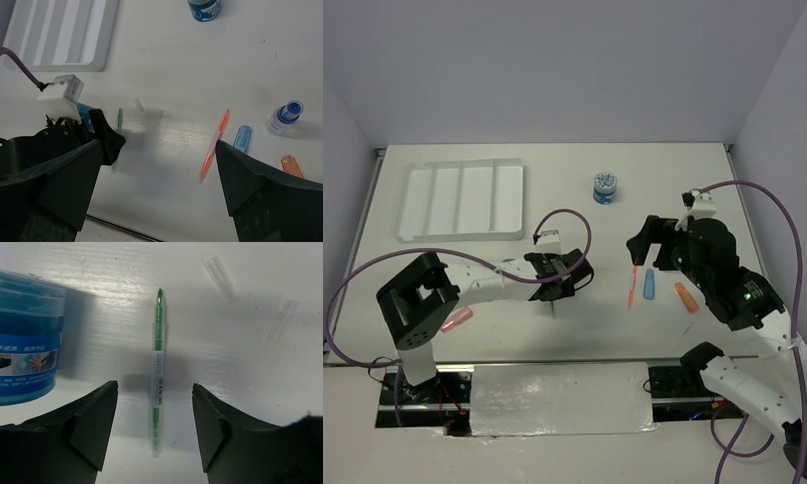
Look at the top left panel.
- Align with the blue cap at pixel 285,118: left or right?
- Right.
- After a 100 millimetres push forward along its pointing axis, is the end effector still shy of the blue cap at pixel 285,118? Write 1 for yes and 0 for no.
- 0
